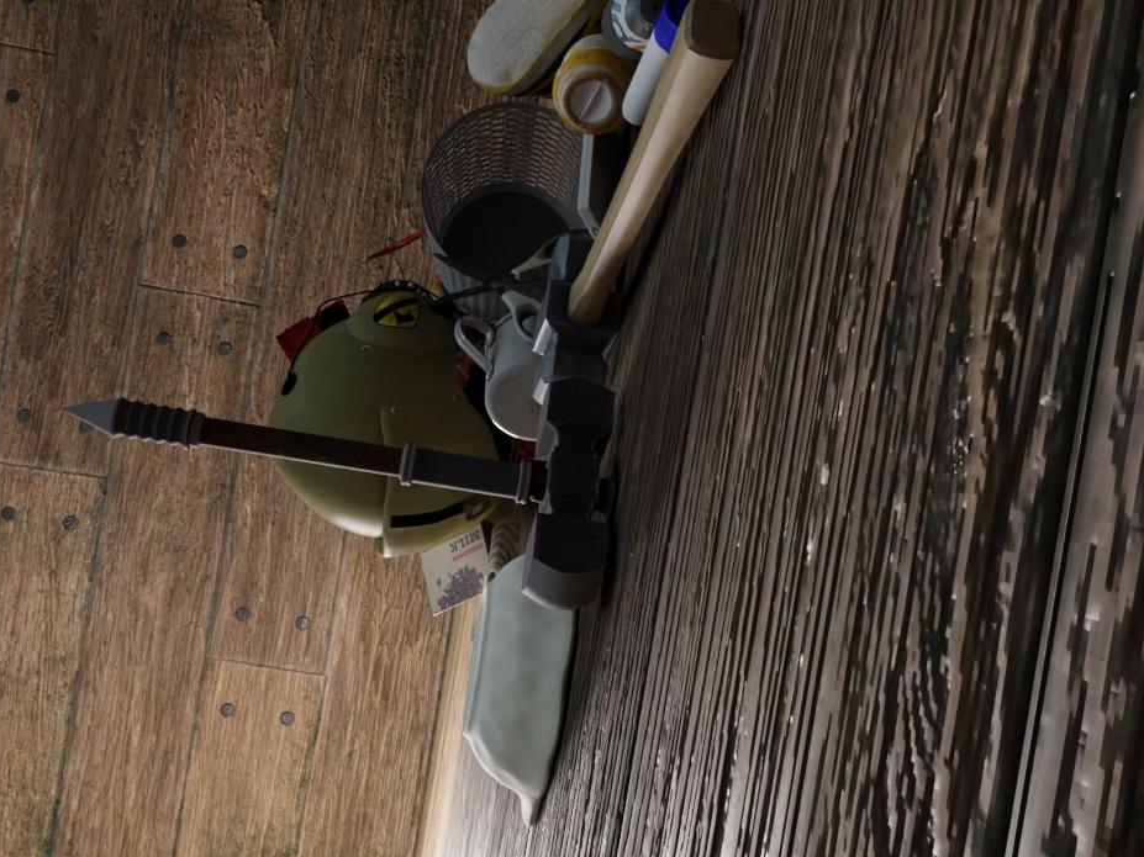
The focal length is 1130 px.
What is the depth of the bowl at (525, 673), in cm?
81.4
